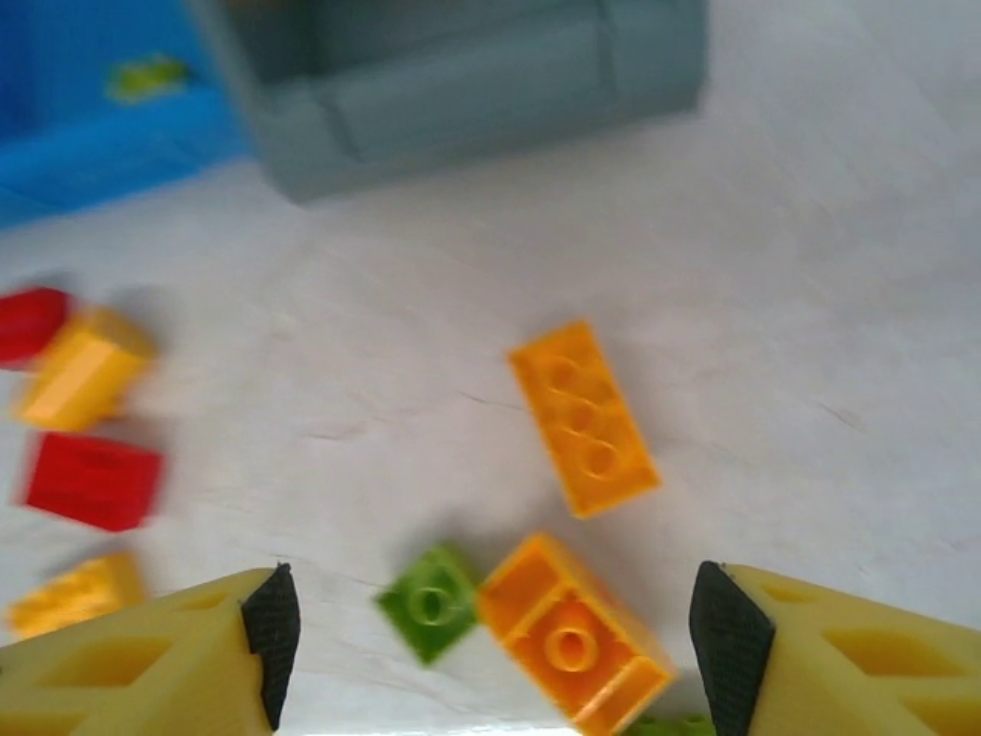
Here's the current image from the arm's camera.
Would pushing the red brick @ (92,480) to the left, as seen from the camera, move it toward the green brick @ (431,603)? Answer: no
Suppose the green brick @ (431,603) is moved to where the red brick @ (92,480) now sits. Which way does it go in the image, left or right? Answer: left
